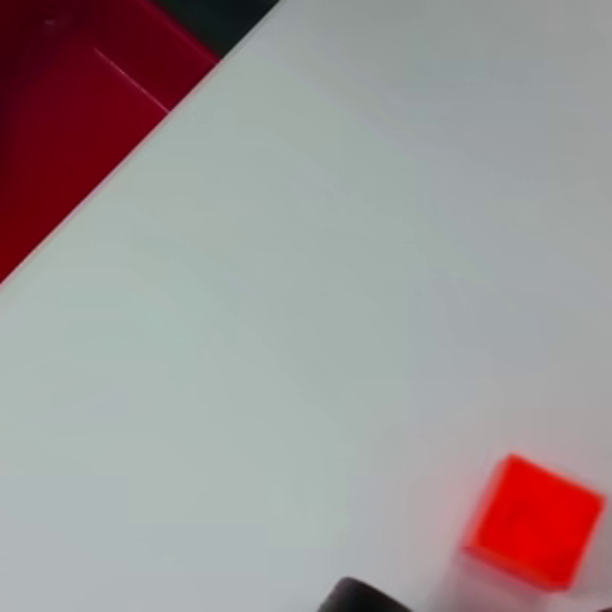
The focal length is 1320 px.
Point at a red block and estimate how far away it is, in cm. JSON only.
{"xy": [536, 519], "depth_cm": 20.0}
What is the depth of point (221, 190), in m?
0.226
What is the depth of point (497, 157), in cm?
22.7
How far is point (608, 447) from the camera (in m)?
0.213
